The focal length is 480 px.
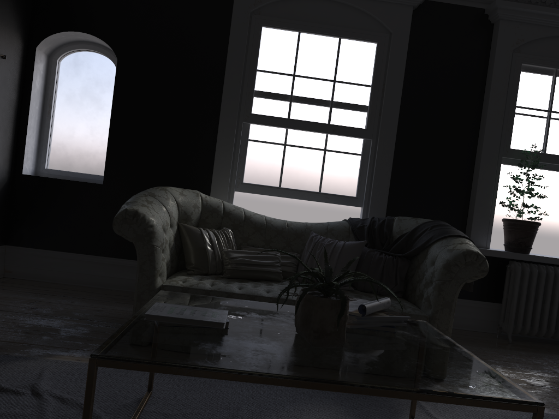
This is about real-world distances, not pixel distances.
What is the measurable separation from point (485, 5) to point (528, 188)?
6.61ft

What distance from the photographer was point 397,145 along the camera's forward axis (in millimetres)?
5197

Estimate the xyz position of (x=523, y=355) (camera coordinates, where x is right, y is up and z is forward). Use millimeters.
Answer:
(2245, -1261, 4458)

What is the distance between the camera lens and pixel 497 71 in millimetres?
5080

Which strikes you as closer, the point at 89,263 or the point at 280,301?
the point at 280,301

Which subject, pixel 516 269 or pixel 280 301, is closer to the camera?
pixel 280 301

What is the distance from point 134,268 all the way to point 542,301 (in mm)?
4280

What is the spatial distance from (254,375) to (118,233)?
2.26 meters

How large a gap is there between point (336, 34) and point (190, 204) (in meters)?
2.38

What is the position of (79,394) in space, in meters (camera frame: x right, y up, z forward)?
(-1.02, -0.89, 2.46)

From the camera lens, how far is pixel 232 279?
388cm

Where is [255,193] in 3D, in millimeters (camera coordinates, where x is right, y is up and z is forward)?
(-255, 271, 5084)

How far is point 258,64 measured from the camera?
5.02 m

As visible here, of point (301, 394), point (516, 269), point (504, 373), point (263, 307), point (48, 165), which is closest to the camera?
point (263, 307)

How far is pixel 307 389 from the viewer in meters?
2.92

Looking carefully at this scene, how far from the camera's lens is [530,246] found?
5.02 metres

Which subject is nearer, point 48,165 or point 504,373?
point 504,373

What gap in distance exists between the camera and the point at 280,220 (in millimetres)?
4633

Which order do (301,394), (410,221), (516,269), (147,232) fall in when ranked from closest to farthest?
(301,394)
(147,232)
(410,221)
(516,269)

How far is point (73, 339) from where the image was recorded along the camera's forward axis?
3.33 meters

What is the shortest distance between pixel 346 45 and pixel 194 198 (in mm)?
2314

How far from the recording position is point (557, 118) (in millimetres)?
5185

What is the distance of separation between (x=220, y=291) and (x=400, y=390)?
2.15 meters
